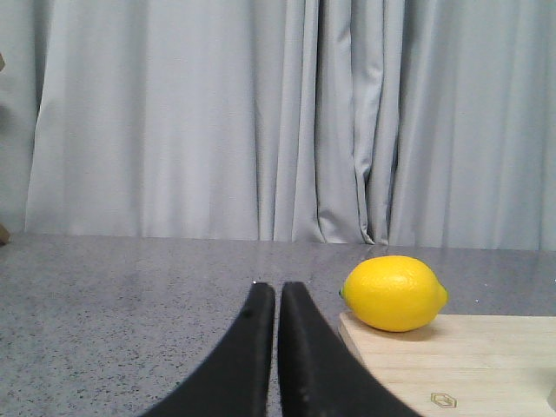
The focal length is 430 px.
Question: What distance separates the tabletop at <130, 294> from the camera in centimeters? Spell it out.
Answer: Forty-seven centimetres.

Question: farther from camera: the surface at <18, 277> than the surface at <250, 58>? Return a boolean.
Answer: False

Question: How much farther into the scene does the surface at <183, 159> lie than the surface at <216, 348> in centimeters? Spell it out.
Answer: Sixty-three centimetres.

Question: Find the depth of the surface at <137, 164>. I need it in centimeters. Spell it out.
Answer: Seventy centimetres.

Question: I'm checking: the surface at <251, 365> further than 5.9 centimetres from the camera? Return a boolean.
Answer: True

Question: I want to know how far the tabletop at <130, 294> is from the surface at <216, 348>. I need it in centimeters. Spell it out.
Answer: Forty-three centimetres.

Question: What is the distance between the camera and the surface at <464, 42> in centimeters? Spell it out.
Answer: Seventy-four centimetres.

